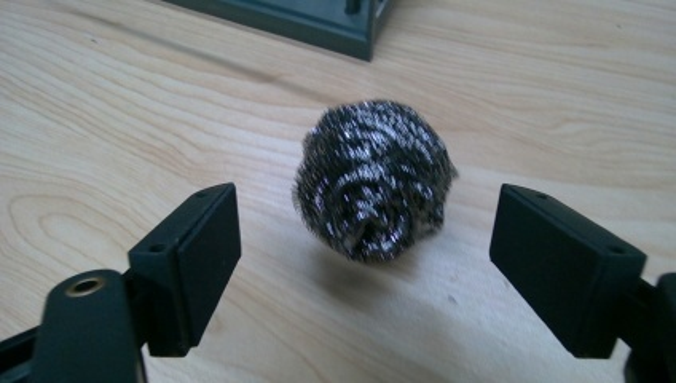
The scourer at 370,181 width? Measure in mm.
Answer:
51
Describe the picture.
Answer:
A shiny metal scourer sits on a light wood-grain surface between two black gripper jaws, with part of a dark green object at the top edge.
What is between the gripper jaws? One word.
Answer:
Scourer
Which is the far one, the scourer at 370,181 or the object at 319,24?
Answer:
object at 319,24
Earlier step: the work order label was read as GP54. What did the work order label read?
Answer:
The work order label read GP54.
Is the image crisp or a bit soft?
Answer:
The image is a bit soft.
